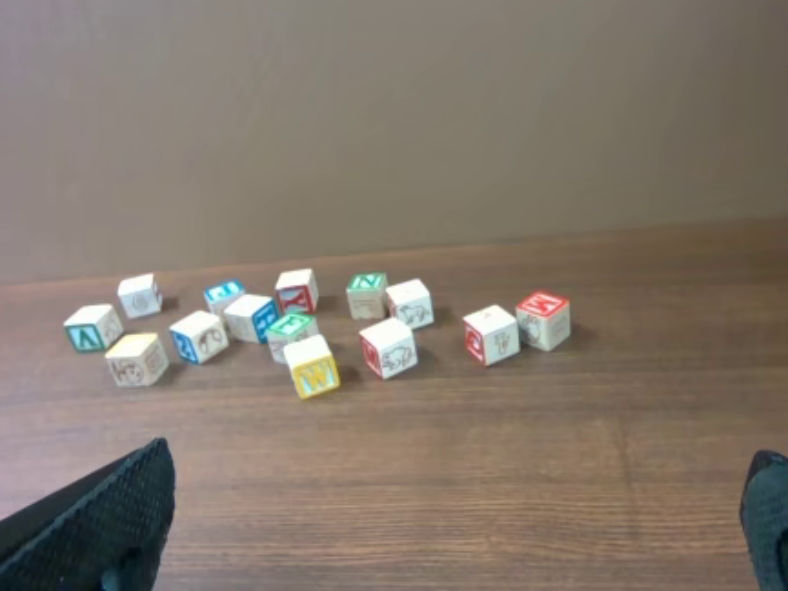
> Sweeping the yellow cube near (308, 353) farther from the pale whitish wooden letter cube near (490, 326): fingers go on which side of the yellow cube near (308, 353), left or right, in the camera view?
right
> Suppose a straight sweep across the picture passes the pale whitish wooden letter cube near (490, 326) and then the yellow cube near (308, 353). Does it end on the right or left side?
left
